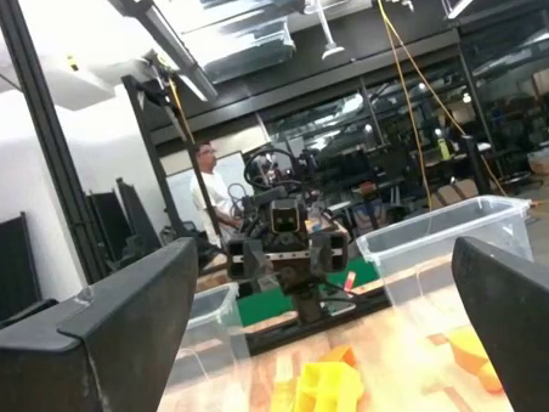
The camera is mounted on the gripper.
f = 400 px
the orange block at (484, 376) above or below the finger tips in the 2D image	below
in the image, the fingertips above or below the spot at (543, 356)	above
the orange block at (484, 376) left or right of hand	right
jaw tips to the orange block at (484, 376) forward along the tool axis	24.2 centimeters
